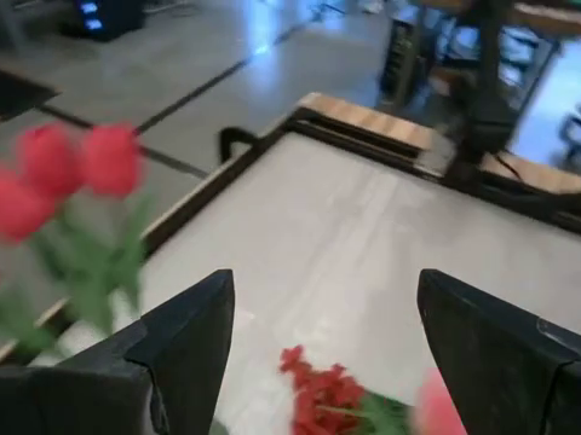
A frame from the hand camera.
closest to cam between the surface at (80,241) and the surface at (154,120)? Between the surface at (154,120) and the surface at (80,241), the nearer to the camera turns out to be the surface at (80,241).
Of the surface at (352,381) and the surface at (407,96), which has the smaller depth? Between the surface at (352,381) and the surface at (407,96), the lens is nearest to the surface at (352,381).
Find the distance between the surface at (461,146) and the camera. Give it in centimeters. Measured from the camera, the surface at (461,146) is 71.1 cm away.
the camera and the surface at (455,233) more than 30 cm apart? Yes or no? yes
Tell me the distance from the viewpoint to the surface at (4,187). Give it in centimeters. Looking through the camera, the surface at (4,187) is about 21.0 cm away.
